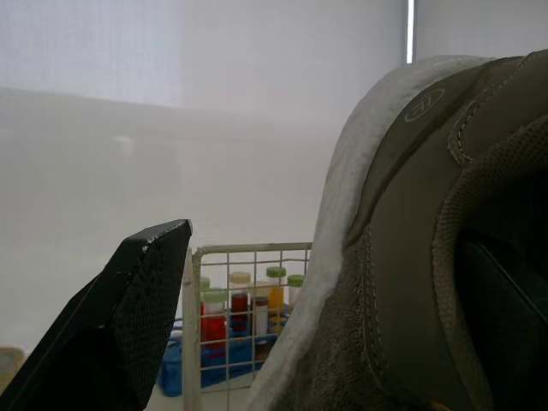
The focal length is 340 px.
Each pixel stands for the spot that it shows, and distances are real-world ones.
dist the spot at pixel (x=448, y=274) to the spot at pixel (x=440, y=241): 0.7 cm
Euclidean the spot at pixel (x=437, y=378)–the spot at pixel (x=404, y=313): 1.4 cm
depth at the spot at pixel (x=404, y=313): 7.2 cm
the spot at pixel (x=448, y=274) depth (from camera): 7.0 cm
distance camera to the spot at pixel (x=150, y=300): 7.3 cm
the spot at pixel (x=437, y=378) depth estimate: 6.8 cm
the spot at pixel (x=41, y=62) observed depth: 63.4 cm
the spot at pixel (x=353, y=319) depth: 8.3 cm
